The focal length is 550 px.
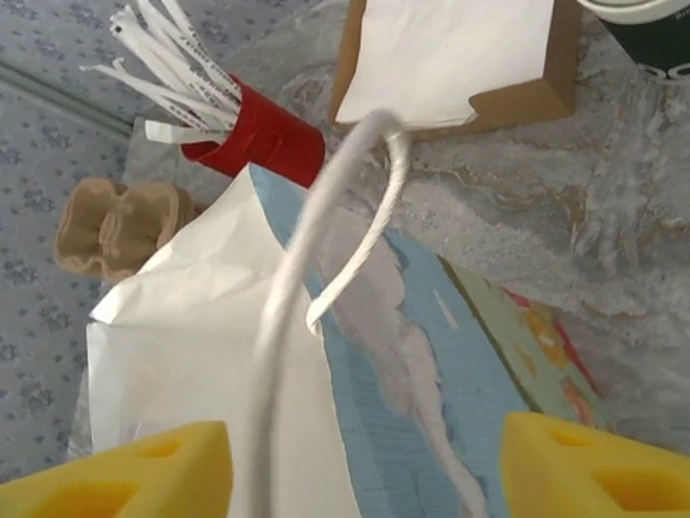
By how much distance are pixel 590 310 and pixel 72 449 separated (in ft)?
2.344

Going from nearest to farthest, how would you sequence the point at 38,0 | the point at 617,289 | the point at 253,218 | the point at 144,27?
the point at 253,218, the point at 617,289, the point at 144,27, the point at 38,0

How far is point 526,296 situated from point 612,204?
8.7cm

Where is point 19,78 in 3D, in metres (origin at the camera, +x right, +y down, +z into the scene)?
(-0.512, -0.283, 0.859)

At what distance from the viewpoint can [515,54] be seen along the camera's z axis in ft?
1.300

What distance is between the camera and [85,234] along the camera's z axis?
63.1cm

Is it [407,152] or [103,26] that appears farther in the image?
[103,26]

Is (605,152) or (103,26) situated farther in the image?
(103,26)

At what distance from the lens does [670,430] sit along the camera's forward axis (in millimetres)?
316

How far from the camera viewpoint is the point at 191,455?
7.9 cm

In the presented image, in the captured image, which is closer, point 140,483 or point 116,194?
point 140,483

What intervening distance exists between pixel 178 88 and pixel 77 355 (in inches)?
20.83

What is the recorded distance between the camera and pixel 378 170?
527 millimetres

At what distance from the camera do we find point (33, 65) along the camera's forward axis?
861mm

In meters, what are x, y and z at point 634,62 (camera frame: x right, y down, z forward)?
(0.210, -0.142, 0.386)

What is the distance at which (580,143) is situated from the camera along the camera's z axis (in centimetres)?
39.7

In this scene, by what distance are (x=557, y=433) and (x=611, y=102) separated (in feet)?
1.228

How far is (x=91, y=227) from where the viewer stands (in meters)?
0.635

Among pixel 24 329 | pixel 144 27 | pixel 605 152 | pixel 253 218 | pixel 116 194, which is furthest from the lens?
pixel 24 329

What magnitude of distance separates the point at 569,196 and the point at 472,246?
0.271 ft

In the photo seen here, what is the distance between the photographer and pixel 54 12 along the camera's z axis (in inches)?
29.29

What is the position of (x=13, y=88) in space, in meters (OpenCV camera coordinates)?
(-0.525, -0.270, 0.868)

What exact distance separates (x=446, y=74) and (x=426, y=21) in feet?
0.228
